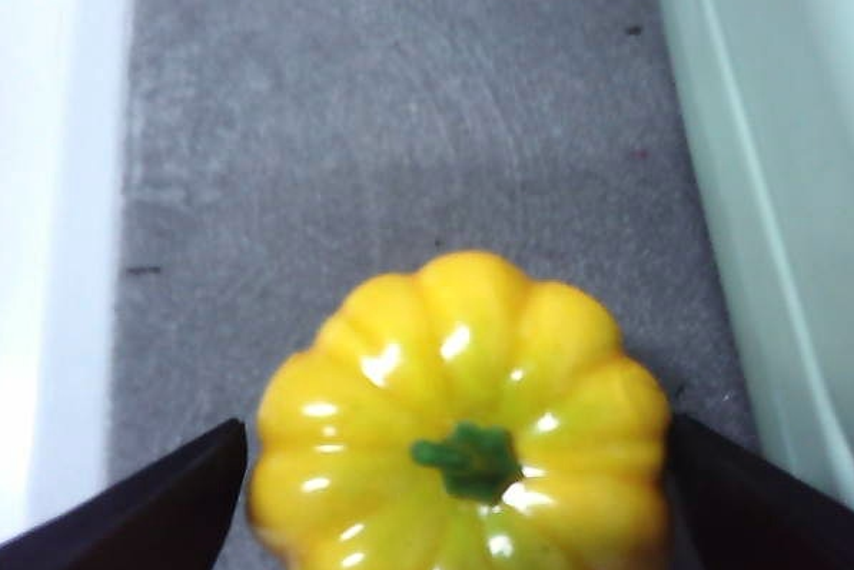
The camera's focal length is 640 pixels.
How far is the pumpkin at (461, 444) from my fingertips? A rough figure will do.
Measured from the fingertips, the pumpkin at (461, 444) is 2 cm away.
